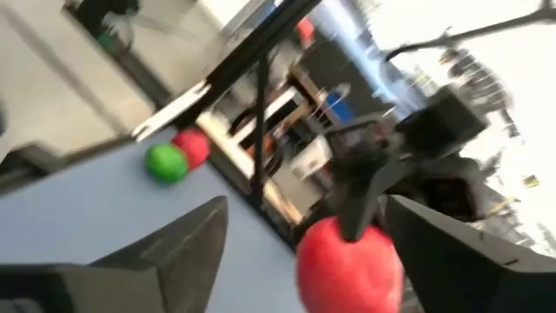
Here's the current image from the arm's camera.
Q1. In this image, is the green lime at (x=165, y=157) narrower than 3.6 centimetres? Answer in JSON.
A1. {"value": false}

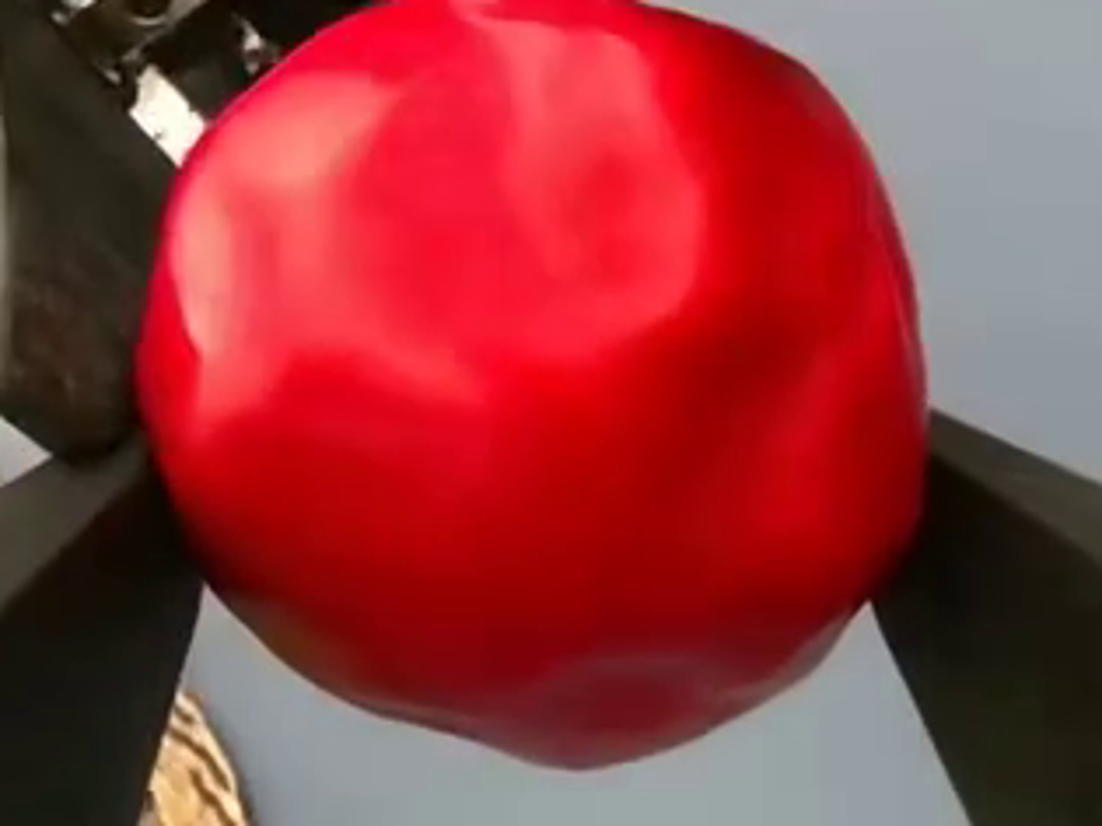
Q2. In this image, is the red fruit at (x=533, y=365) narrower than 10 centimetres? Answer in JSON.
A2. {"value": true}

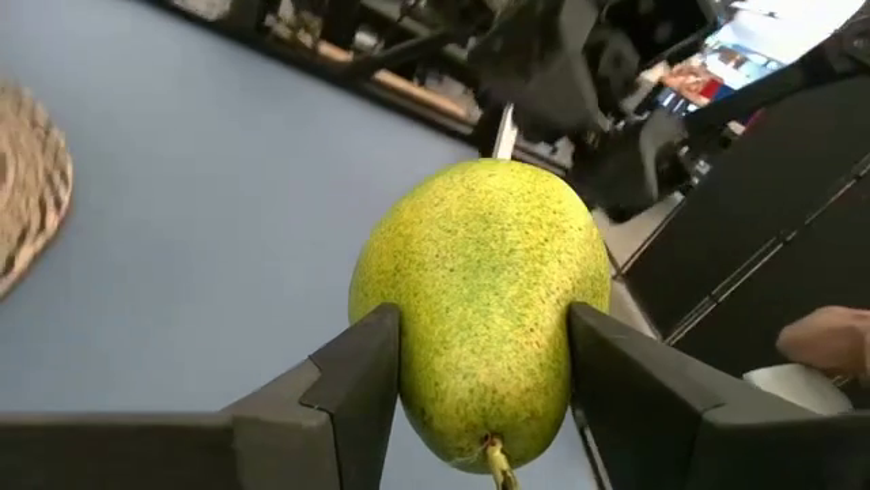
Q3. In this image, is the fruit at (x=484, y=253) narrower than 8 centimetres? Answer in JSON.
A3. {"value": true}

